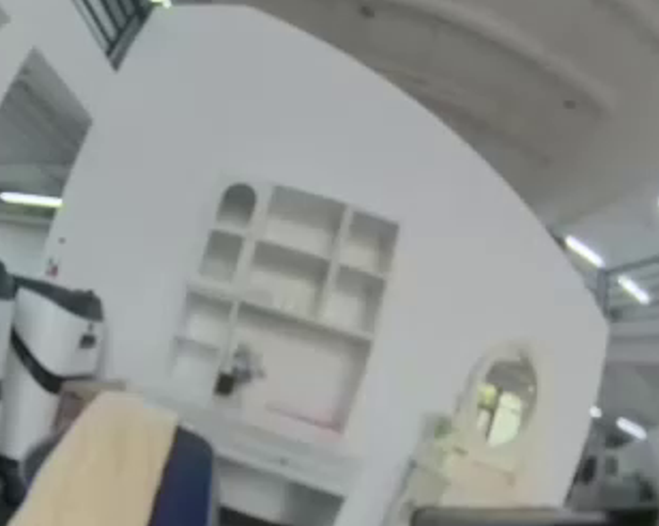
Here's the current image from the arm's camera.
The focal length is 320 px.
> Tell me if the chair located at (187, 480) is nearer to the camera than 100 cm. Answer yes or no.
Yes
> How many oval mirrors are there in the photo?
One
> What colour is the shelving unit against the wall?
White
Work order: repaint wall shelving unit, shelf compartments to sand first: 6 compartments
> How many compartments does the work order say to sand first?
The work order says to sand 6 compartments first.
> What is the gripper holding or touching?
No gripper can be clearly seen in the photo, and nothing appears to be held.
